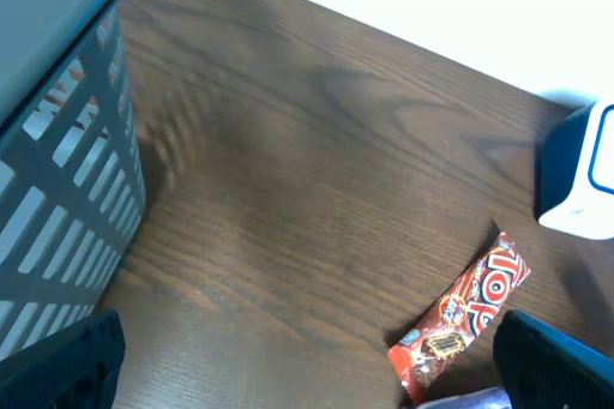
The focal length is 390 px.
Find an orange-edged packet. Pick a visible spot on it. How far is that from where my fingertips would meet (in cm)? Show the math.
Where the fingertips would meet: pixel (304, 332), depth ≈ 9.5 cm
Orange-edged packet: pixel (458, 317), depth ≈ 34.4 cm
Ahead = object depth − fingertip depth = 34.4 − 9.5 = 24.9 cm
Right of the fingertips ≈ 13.5 cm
Down from the fingertips ≈ 7.5 cm
Total distance = √(ahead² + right² + down²) = √(24.9² + 13.5² + 7.5²) = 29.3 cm
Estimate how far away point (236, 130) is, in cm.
37.4
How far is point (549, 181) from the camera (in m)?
0.41
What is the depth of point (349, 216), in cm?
37.4
